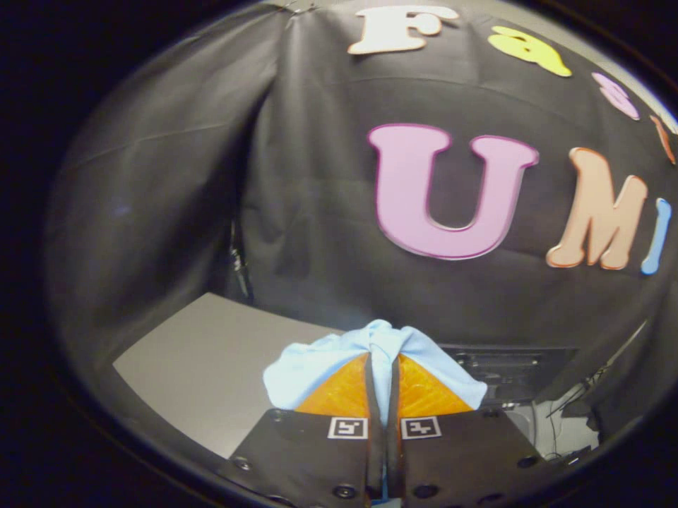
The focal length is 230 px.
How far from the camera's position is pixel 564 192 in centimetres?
27.8

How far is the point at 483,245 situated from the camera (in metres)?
0.395

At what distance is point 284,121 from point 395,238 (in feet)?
1.330

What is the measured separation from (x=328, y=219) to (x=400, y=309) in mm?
296

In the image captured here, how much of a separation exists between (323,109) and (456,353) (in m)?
0.608

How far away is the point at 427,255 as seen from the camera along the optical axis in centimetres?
45.1

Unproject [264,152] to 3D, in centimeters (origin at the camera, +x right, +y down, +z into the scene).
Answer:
(-19.0, -27.4, 48.4)

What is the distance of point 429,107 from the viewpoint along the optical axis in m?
0.339

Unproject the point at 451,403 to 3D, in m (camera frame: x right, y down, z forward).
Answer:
(0.042, 0.072, 0.068)

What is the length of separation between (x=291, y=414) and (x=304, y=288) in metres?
0.542

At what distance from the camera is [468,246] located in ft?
1.342

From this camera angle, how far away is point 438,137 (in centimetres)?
35.6

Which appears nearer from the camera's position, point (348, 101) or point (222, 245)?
point (348, 101)

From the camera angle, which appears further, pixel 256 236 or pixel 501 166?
pixel 256 236

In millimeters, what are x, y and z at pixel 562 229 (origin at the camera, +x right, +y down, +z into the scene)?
(449, -67, 306)

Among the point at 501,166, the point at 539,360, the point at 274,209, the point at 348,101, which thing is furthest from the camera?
the point at 274,209

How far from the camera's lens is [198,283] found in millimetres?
515

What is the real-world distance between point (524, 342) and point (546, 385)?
19.5 centimetres

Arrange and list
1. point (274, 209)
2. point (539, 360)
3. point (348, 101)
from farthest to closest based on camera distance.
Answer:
1. point (274, 209)
2. point (348, 101)
3. point (539, 360)

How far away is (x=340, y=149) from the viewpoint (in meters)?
0.441

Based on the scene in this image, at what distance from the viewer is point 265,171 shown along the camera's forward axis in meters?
0.502

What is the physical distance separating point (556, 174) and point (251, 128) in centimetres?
69.1

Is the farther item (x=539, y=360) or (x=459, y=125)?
(x=459, y=125)
